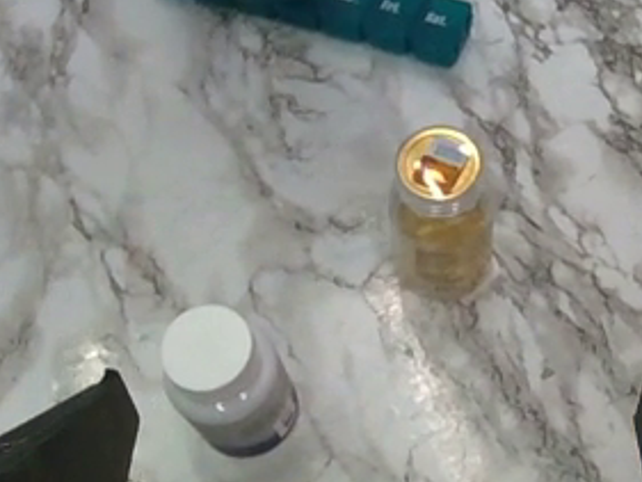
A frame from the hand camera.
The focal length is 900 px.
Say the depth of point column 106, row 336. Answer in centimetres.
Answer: 48.1cm.
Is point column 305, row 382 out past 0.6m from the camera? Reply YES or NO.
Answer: NO.
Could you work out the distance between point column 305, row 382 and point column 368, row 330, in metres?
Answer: 0.042m.
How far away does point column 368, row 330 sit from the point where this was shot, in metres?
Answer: 0.462m.
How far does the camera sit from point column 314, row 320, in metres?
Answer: 0.468m.
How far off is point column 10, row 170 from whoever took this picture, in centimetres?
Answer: 54.1cm.
